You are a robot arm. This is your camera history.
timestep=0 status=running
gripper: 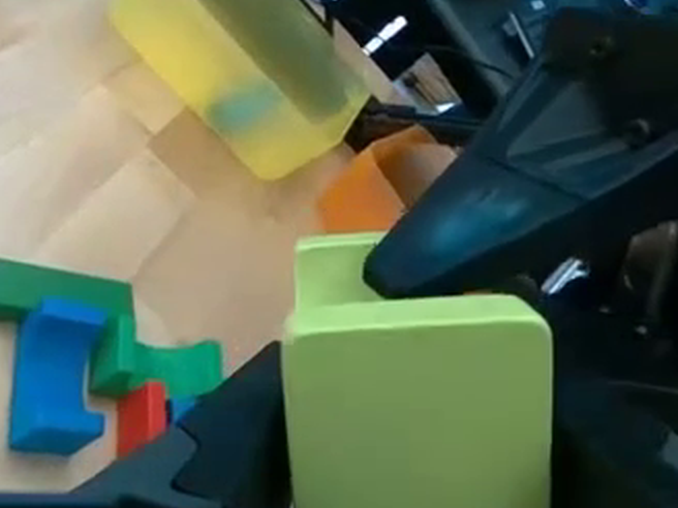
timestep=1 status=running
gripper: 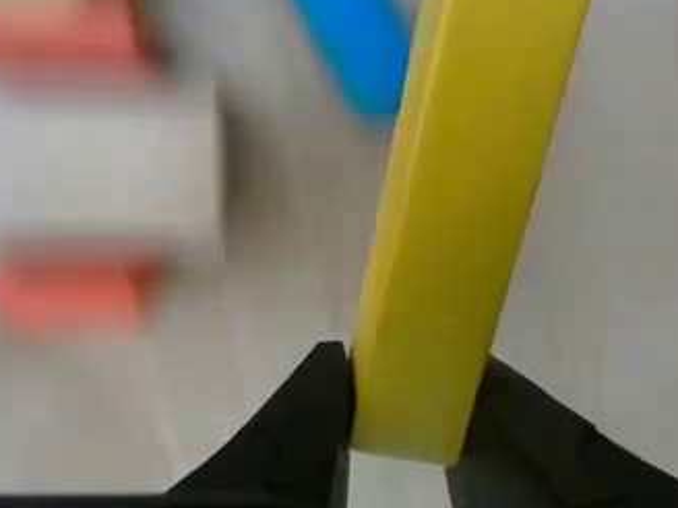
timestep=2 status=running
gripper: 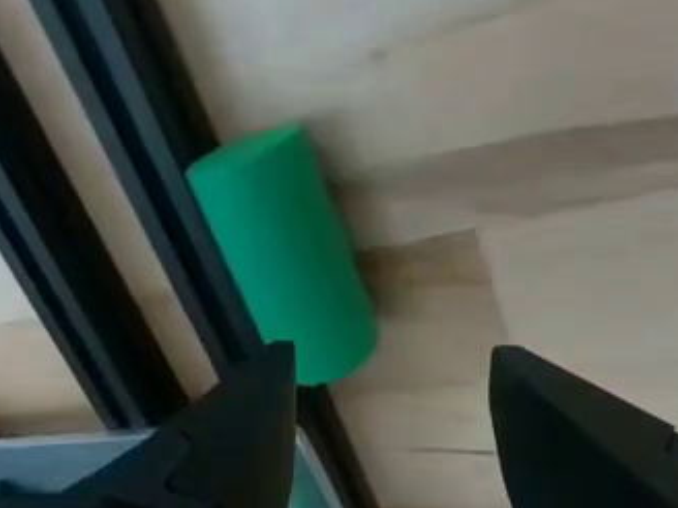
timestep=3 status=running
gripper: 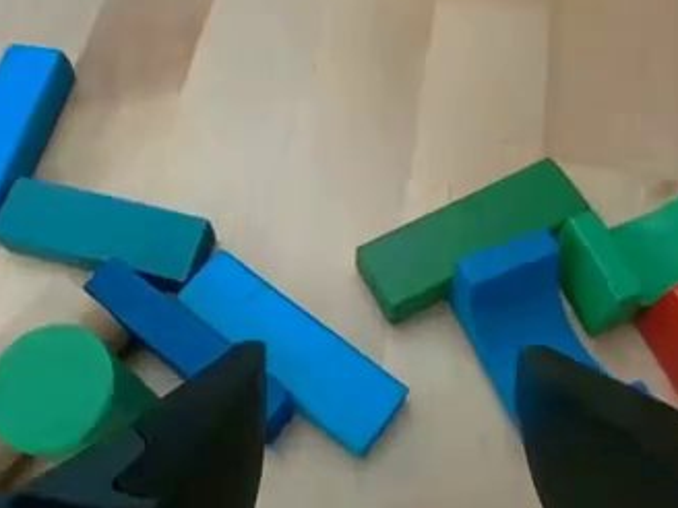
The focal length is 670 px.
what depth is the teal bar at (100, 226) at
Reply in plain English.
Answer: The camera is 22.3 cm from the teal bar at (100, 226).
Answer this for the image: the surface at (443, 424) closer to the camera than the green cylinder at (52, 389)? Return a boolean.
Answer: false
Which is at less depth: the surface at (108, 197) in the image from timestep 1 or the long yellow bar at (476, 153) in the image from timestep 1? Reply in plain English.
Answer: It looks like the long yellow bar at (476, 153) in the image from timestep 1 is nearer.
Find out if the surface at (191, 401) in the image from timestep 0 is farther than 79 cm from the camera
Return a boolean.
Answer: false
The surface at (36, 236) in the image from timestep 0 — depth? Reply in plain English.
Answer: Estimated at 33.8 cm.
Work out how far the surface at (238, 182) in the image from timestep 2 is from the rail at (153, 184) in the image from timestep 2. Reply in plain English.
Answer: About 4.6 cm apart.
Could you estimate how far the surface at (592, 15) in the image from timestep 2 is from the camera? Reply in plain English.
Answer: Around 14.1 cm.
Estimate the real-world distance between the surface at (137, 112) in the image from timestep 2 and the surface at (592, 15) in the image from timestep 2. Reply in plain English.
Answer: Roughly 11.2 cm in a straight line.
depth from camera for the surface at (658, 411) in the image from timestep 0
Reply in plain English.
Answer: Estimated at 14.5 cm.
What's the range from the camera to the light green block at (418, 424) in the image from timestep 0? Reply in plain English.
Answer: 7.7 cm or so.
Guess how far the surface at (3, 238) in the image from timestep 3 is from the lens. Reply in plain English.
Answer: Maybe 22.4 cm.
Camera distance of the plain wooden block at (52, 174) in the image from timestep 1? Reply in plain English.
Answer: It's about 12.3 cm away.
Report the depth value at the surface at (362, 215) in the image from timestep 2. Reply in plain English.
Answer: The camera is 17.8 cm from the surface at (362, 215) in the image from timestep 2.
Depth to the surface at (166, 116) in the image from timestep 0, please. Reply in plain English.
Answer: Somewhere near 45.8 cm.
